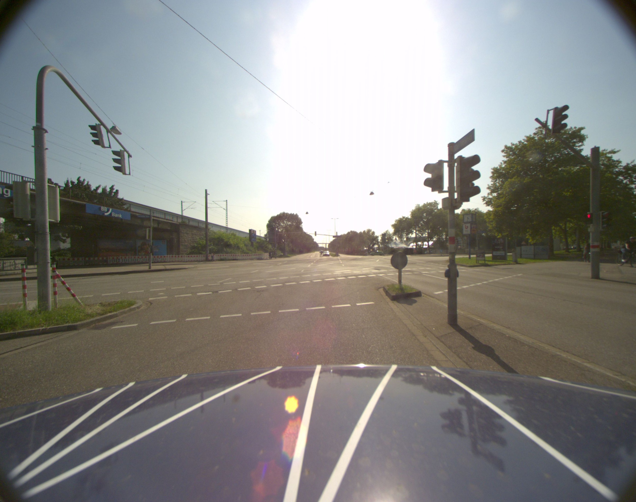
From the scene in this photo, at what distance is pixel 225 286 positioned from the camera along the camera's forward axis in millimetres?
10467

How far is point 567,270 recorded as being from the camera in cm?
1437

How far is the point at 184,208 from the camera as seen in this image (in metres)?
54.8

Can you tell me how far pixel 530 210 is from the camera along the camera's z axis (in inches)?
1128

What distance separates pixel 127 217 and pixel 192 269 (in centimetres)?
1388

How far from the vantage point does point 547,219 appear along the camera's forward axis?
27.0 meters

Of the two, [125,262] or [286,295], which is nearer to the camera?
[286,295]

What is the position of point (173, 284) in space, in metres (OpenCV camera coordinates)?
(-7.42, 1.57, 11.39)

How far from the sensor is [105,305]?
7.20 m

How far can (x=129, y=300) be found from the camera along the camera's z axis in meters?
7.77

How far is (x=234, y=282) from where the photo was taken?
11641 millimetres

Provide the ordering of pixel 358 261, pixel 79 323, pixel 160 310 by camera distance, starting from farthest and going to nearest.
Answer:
pixel 358 261, pixel 160 310, pixel 79 323

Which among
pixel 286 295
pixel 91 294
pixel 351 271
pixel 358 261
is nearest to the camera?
pixel 286 295

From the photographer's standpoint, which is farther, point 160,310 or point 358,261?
point 358,261

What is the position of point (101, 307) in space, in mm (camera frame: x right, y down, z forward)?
(-6235, 1559, 6409)

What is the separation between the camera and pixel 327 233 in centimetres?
5569

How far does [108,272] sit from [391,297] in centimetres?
1953

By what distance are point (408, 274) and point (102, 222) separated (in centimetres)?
3334

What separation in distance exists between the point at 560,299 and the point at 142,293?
49.6 ft

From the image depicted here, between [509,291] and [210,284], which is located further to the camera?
[210,284]

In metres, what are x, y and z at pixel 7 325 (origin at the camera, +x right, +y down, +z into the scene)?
(-6.29, 1.46, 4.51)

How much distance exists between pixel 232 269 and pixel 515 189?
112ft

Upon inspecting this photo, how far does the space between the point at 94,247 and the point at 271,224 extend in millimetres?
38887
